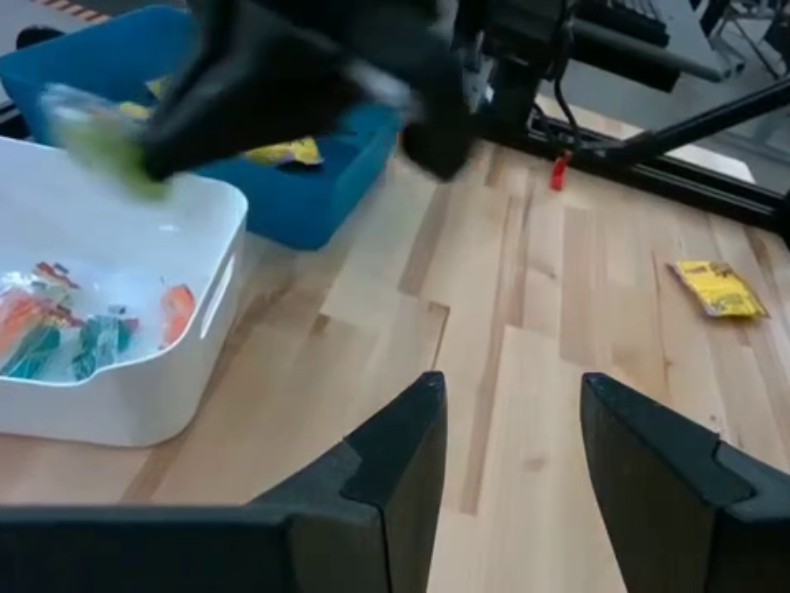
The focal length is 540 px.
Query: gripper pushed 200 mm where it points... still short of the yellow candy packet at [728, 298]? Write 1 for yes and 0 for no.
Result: 1
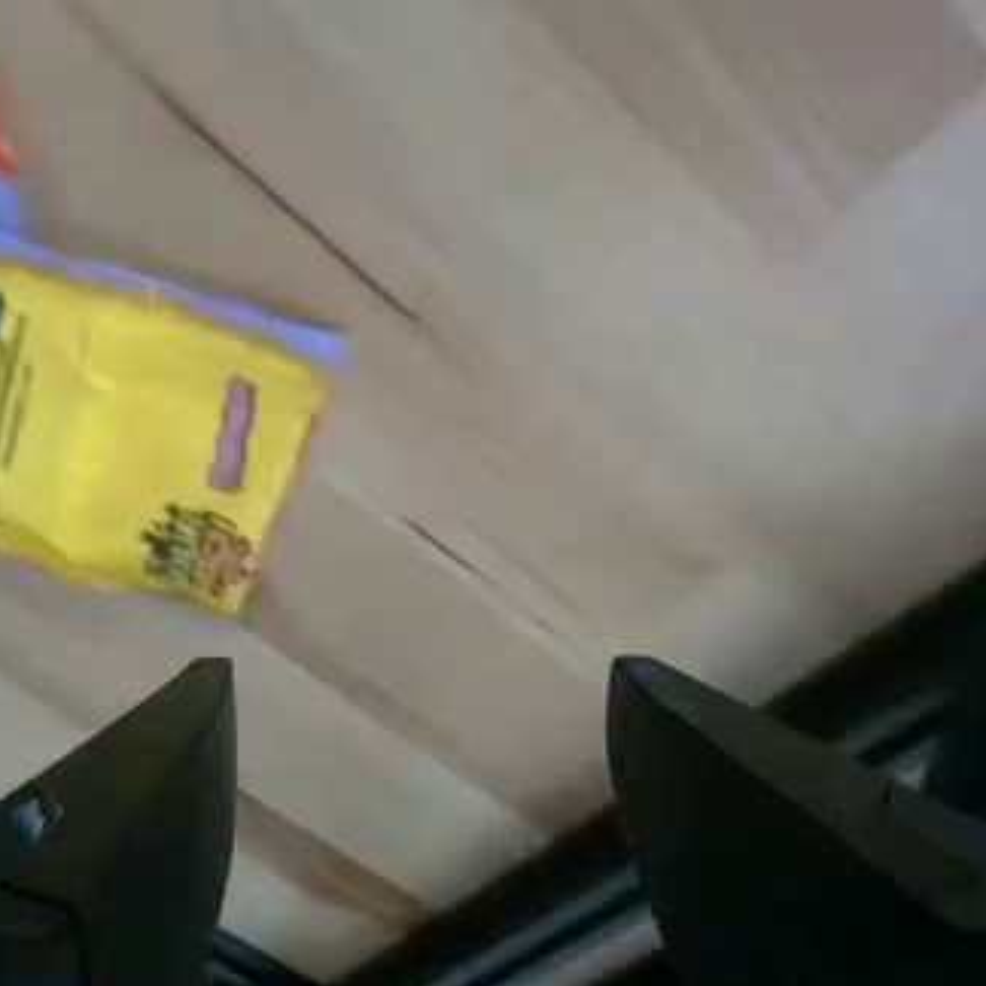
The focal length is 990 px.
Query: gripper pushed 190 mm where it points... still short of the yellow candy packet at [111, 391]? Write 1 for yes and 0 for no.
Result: 0
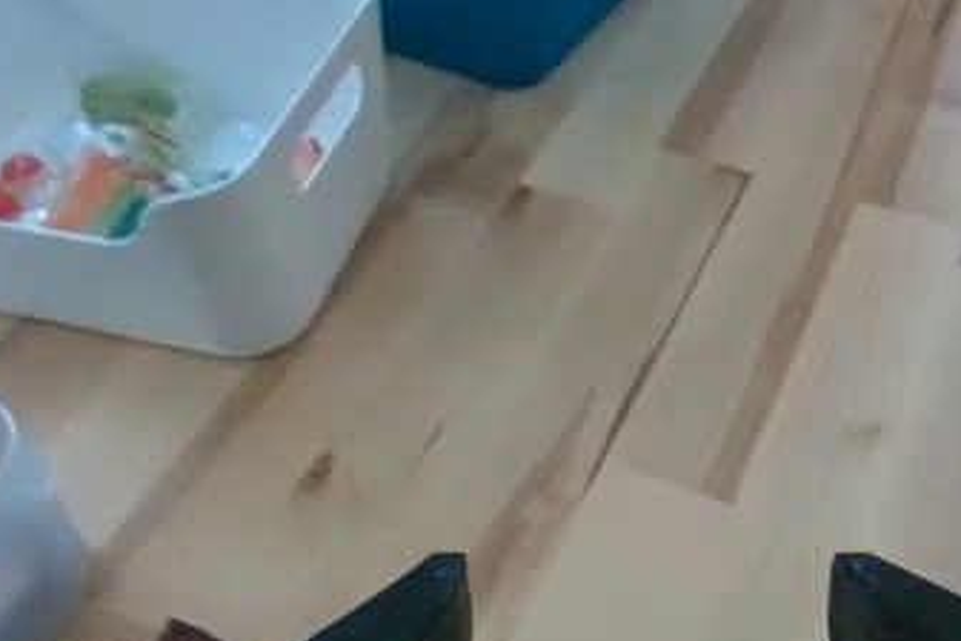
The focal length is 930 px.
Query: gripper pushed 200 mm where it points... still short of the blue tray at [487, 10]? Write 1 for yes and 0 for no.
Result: 1
